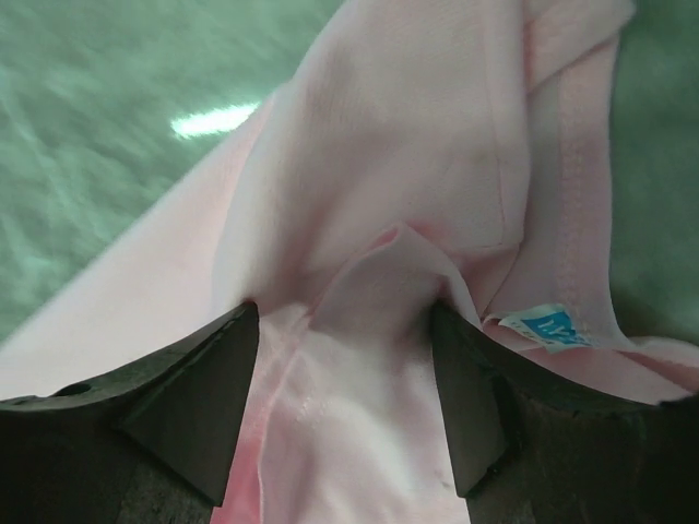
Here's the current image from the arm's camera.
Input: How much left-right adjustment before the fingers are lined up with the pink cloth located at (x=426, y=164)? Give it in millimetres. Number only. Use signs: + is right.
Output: 25
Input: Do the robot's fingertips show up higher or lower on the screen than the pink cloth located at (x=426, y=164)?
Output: lower
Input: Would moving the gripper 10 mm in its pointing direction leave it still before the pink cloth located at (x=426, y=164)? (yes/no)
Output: yes
